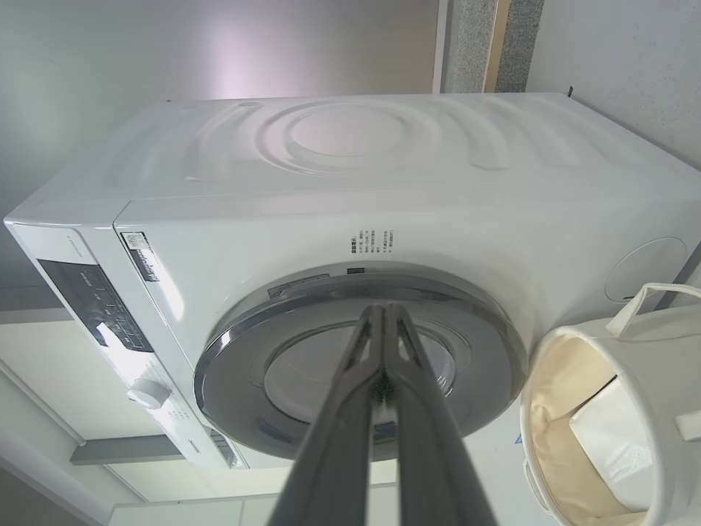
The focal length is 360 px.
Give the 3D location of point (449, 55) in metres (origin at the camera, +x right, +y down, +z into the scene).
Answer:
(0.299, -0.632, 1.058)

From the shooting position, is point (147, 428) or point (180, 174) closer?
point (180, 174)

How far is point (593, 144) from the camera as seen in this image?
501mm

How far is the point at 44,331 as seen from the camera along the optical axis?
161.1 cm

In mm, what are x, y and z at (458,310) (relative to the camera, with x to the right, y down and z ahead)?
(128, 57, 419)

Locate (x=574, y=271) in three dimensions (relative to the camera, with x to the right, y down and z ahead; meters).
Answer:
(0.289, 0.011, 0.438)

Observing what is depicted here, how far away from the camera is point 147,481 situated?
7.239 ft

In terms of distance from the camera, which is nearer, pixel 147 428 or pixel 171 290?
pixel 171 290

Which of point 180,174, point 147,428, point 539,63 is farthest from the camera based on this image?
point 147,428

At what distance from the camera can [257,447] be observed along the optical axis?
62.7 cm

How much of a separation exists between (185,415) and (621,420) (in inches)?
28.24

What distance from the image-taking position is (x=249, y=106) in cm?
66.2

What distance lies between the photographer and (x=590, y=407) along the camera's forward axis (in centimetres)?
55.2

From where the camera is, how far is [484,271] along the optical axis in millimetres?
435

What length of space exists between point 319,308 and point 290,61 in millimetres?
970

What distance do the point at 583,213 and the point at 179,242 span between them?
0.450m

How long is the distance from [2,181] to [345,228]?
152.8 centimetres

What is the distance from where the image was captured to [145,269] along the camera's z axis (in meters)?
0.429

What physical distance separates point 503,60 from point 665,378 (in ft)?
2.609

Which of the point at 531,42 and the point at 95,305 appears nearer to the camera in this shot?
the point at 95,305

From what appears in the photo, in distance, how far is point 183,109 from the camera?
679 mm

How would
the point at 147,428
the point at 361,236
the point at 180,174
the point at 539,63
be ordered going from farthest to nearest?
the point at 147,428, the point at 539,63, the point at 180,174, the point at 361,236

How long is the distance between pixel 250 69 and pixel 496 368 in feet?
3.596
